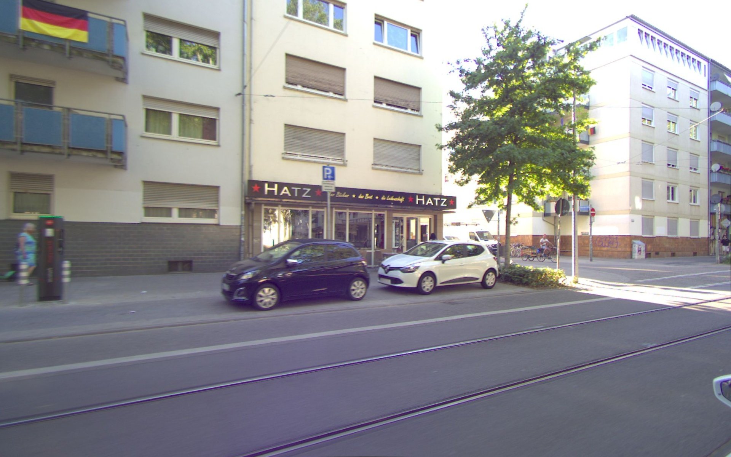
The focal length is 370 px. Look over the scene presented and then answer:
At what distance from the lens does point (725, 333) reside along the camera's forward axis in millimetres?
5914

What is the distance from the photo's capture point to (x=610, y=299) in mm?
9339

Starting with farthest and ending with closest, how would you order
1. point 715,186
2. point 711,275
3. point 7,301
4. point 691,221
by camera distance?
1. point 715,186
2. point 691,221
3. point 711,275
4. point 7,301

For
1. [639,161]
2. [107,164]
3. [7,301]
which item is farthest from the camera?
[639,161]

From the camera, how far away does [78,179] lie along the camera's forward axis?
11.8 metres

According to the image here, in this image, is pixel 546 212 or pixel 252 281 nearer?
pixel 252 281

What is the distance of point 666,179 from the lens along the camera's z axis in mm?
31174

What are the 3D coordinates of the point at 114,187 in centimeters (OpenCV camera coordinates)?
(-831, -139, 1225)

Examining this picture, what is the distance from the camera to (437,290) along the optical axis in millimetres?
10696

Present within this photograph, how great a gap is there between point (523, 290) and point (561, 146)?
5388 mm

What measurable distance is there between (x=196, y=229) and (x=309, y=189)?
438 centimetres

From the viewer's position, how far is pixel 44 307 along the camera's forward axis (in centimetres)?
743

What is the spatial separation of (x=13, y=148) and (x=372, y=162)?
39.9 feet

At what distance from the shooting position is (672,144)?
31.6 m

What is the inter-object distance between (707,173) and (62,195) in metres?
46.7

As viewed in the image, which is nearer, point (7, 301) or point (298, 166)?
point (7, 301)

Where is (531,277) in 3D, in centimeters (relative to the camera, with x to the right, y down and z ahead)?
(563, 153, 1295)

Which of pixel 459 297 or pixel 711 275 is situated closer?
pixel 459 297

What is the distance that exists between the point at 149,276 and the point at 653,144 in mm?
35823

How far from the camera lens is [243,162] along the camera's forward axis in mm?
14211

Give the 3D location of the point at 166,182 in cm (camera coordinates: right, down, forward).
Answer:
(-705, -162, 1308)

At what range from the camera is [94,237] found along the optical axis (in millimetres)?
11968

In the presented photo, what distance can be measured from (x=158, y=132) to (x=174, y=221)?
9.82ft
